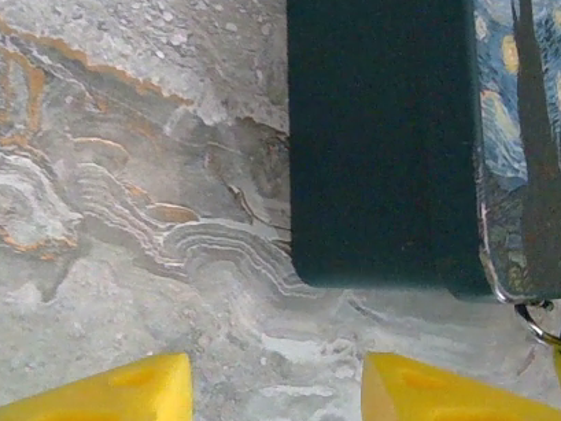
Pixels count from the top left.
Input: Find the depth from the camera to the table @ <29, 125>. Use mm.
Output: 136mm
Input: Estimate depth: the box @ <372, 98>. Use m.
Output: 0.162m
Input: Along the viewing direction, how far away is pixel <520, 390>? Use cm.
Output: 28.2cm
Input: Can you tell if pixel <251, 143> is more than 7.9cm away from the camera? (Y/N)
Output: Y
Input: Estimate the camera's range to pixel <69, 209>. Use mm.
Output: 141mm
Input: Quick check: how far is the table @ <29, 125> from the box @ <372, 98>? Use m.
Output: 0.097m
